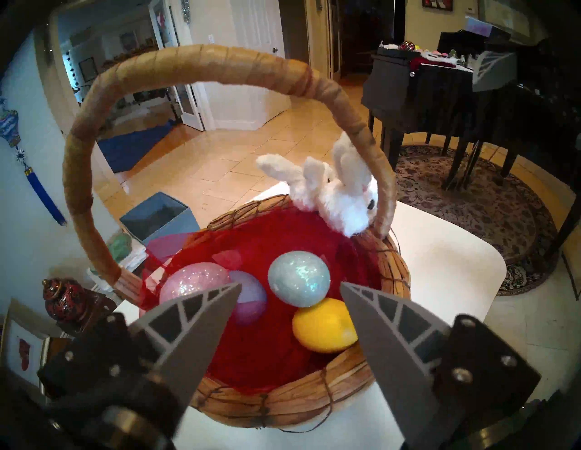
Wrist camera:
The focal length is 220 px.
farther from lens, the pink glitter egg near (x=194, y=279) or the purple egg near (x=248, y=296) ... the purple egg
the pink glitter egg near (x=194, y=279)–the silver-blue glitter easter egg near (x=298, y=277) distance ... 6.7 cm
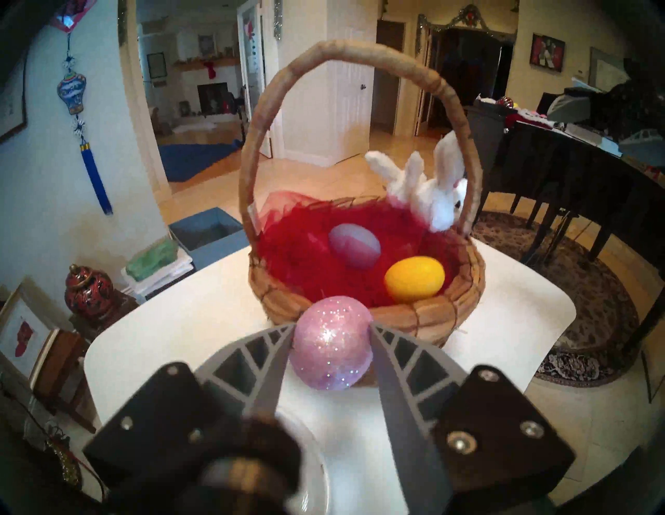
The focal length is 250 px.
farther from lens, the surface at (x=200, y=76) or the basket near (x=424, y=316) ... the surface at (x=200, y=76)
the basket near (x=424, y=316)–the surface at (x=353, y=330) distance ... 7.8 cm
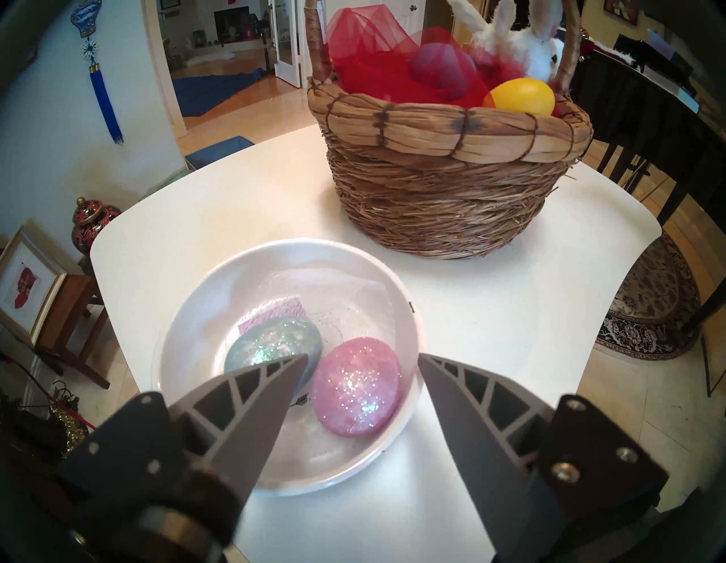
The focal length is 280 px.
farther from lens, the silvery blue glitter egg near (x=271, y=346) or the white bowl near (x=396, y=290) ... the white bowl
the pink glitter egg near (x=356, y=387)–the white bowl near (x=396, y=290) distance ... 6.2 cm
